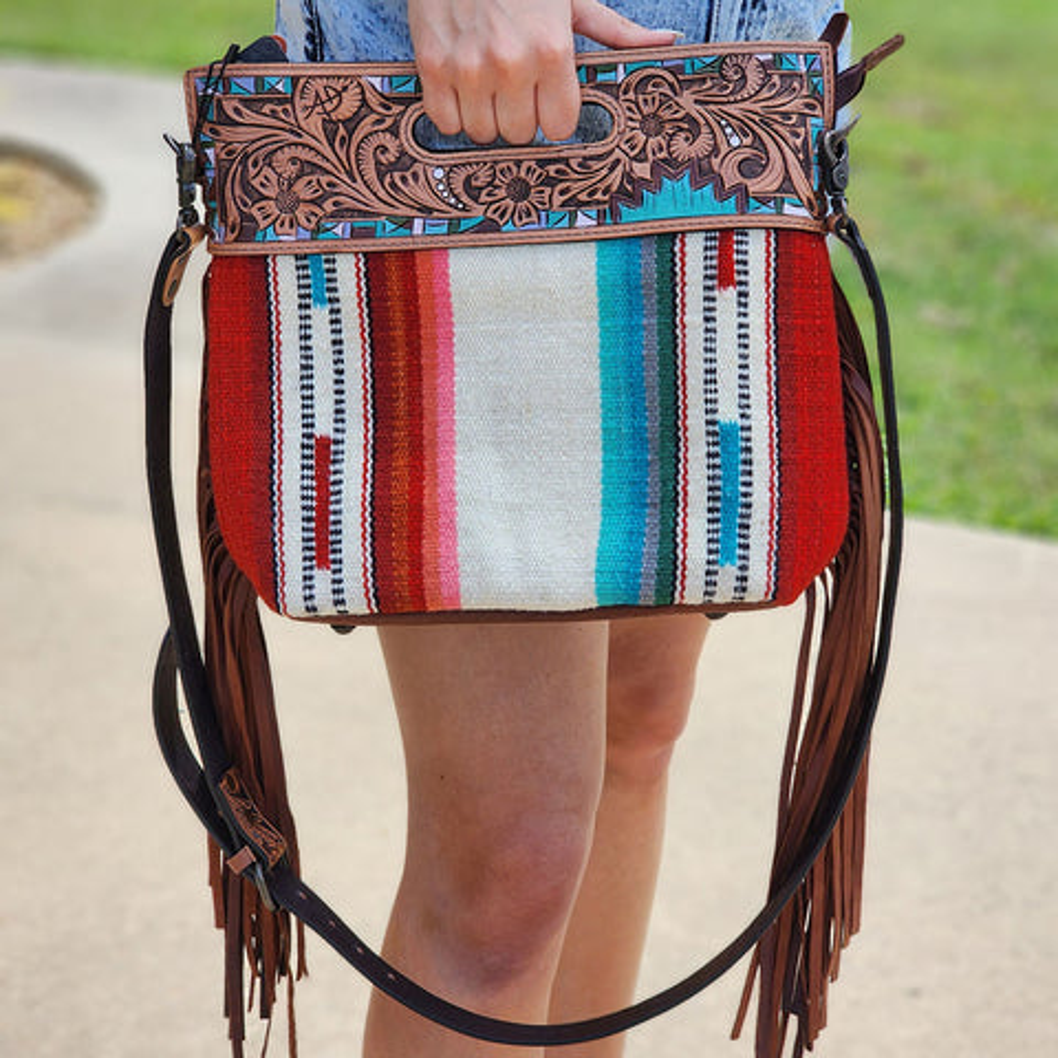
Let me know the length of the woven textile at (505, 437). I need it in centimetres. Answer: Roughly 33 centimetres at its longest.
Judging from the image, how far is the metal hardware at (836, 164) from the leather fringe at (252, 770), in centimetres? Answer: ~48 centimetres
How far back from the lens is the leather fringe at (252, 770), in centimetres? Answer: The camera is 147 centimetres from the leather fringe at (252, 770).
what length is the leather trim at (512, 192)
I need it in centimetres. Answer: Best guess, 33 centimetres.
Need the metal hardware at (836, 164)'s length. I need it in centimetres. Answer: 4 centimetres end to end.
